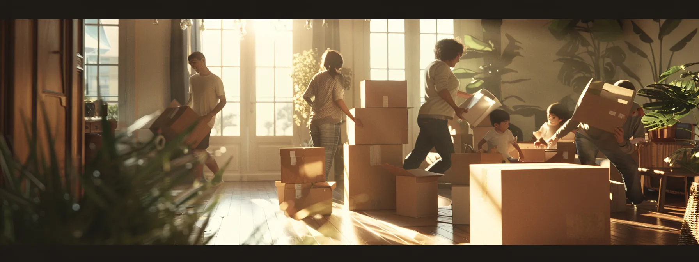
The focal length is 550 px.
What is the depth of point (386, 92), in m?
3.879
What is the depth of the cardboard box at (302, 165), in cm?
347.9
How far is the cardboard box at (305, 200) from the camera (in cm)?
348.4
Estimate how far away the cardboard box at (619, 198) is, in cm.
358.4
